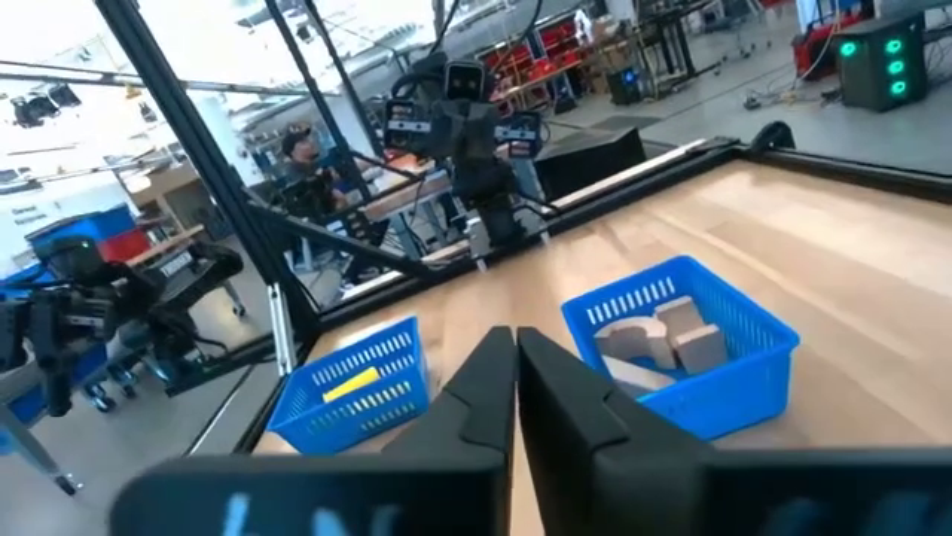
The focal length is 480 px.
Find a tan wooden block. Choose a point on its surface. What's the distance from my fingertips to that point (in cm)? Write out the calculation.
Where the fingertips would meet: at (524, 350), depth ≈ 10.9 cm
Tan wooden block: at (699, 344), depth ≈ 33.6 cm
Forward = object depth - fingertip depth = 33.6 - 10.9 = 22.7 cm
Right of the fingertips ≈ 14.5 cm
Down from the fingertips ≈ 3.5 cm
Distance = sqrt(forward^2 + right^2 + down^2) = sqrt(22.7^2 + 14.5^2 + 3.5^2) = 27.2 cm
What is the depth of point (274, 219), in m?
0.739
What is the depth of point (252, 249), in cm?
74.3
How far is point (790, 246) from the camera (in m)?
0.444
